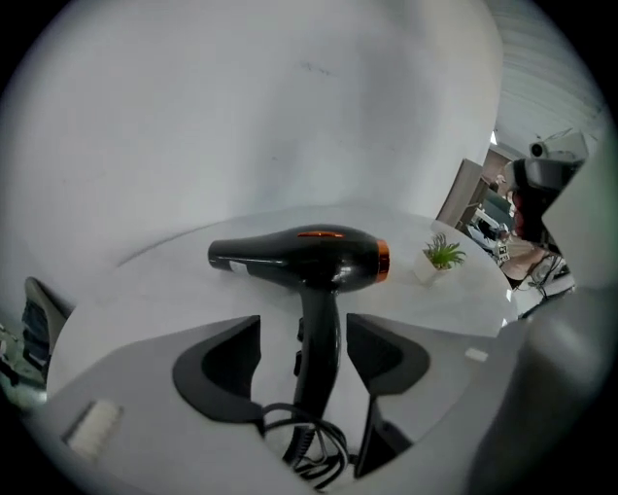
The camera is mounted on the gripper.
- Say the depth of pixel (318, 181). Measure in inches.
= 13.4
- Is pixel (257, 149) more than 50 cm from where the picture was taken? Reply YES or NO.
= NO.
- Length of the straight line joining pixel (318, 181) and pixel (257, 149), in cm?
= 15.9
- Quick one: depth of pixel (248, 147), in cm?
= 23.1
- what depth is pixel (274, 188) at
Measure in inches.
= 12.1
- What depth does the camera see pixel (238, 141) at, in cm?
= 21.7
